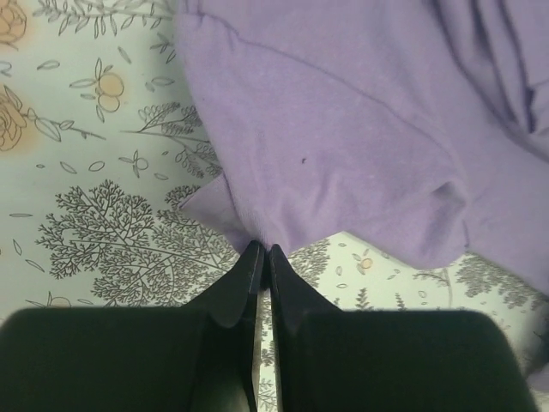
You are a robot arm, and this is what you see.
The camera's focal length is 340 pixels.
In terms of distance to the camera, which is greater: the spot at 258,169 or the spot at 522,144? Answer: The spot at 522,144.
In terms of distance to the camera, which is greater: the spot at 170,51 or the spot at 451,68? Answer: The spot at 451,68.
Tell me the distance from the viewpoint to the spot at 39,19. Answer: 132 mm.
